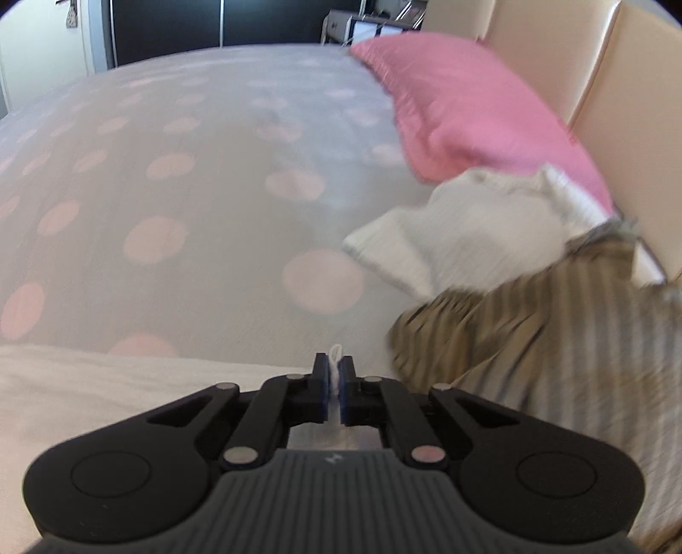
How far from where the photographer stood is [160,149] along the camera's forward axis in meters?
0.404

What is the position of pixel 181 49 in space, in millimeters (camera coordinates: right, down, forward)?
(-1004, -1535, 1456)

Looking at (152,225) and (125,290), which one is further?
(152,225)

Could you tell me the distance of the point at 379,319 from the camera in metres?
0.268

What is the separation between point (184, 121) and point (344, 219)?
0.377 metres

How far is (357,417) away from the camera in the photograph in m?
0.091

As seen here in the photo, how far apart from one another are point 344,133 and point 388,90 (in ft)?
1.007

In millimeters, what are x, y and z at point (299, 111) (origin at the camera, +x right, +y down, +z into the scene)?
(-70, -326, 528)

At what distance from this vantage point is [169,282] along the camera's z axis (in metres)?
0.262

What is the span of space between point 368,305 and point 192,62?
39.92 inches

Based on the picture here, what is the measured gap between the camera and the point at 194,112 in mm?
495

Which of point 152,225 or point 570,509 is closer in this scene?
point 570,509

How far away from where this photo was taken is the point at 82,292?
239mm

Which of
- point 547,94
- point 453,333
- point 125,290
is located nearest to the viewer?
point 453,333

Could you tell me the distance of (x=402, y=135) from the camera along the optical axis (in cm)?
50.5

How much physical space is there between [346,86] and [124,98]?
554 millimetres

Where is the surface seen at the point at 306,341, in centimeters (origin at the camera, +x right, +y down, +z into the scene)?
(-2.4, 4.2, 24.7)

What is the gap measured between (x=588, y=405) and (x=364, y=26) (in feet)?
5.174

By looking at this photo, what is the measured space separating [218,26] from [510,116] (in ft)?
6.448

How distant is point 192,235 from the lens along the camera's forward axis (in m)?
0.302

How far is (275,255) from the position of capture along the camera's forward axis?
0.298 metres

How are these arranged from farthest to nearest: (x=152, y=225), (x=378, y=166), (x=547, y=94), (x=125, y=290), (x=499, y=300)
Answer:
1. (x=547, y=94)
2. (x=378, y=166)
3. (x=152, y=225)
4. (x=125, y=290)
5. (x=499, y=300)

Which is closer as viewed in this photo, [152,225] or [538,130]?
[152,225]
